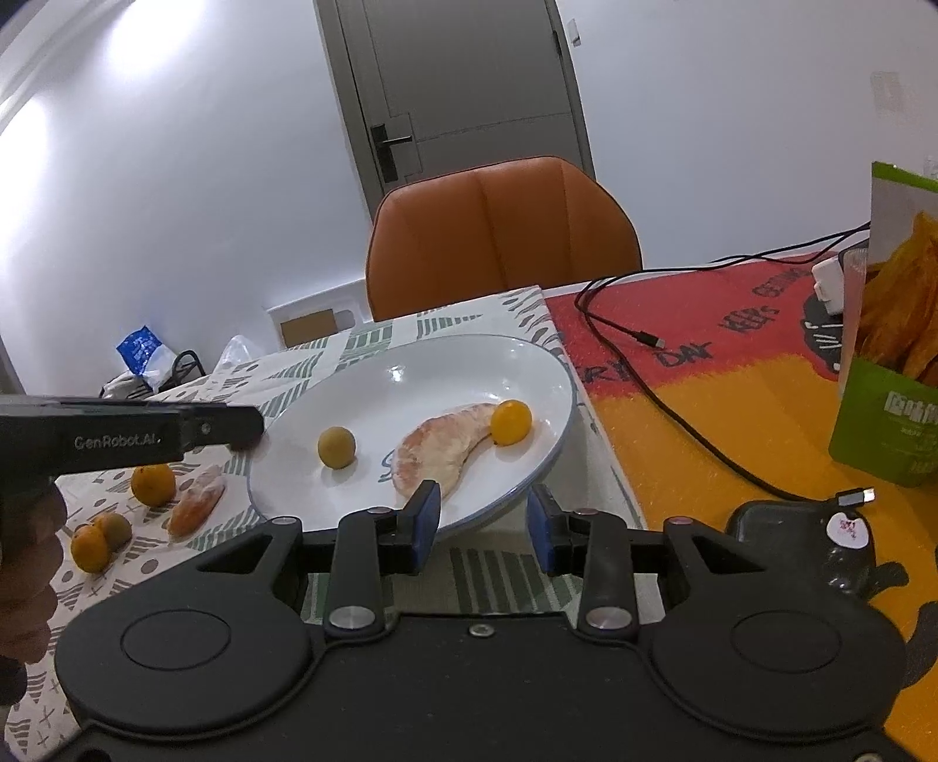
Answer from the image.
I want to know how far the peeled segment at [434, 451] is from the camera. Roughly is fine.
approx. 246 mm

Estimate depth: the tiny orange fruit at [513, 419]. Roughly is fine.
approx. 251 mm

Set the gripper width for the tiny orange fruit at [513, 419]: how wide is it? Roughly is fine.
approx. 24 mm

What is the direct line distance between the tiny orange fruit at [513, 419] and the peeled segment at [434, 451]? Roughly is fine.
approx. 48 mm

